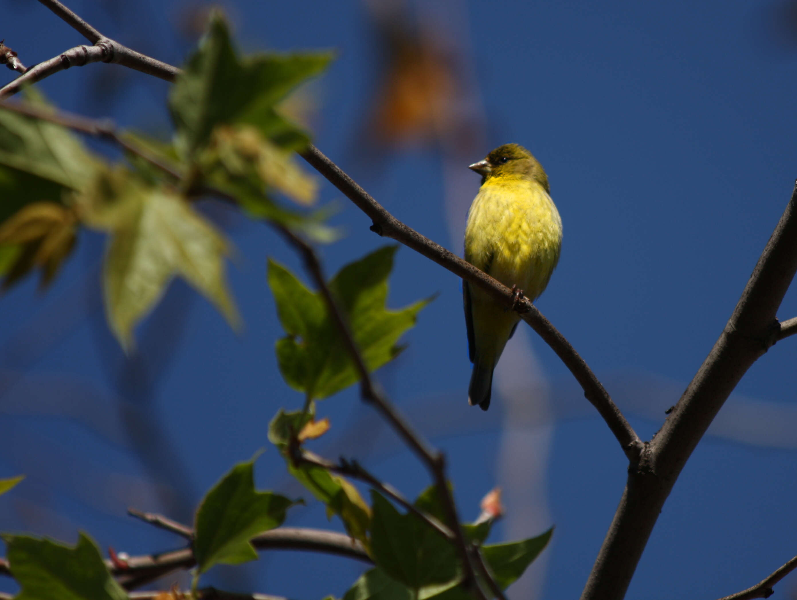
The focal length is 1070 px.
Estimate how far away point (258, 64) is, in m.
0.33
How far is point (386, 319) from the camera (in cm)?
37.7
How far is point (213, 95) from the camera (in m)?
0.33
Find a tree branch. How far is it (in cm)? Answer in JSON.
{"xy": [490, 286], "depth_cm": 49.4}
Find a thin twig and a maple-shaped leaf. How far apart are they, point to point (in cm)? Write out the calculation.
Thin twig: at (259, 542), depth ≈ 44.2 cm
Maple-shaped leaf: at (151, 248), depth ≈ 31.4 cm
Difference in the image plane ≈ 11.7 cm
Depth difference = 44.2 − 31.4 = 12.8 cm
Straight-line distance = √(difference in the image plane² + depth difference²) = √(11.7² + 12.8²) = 17.3 cm
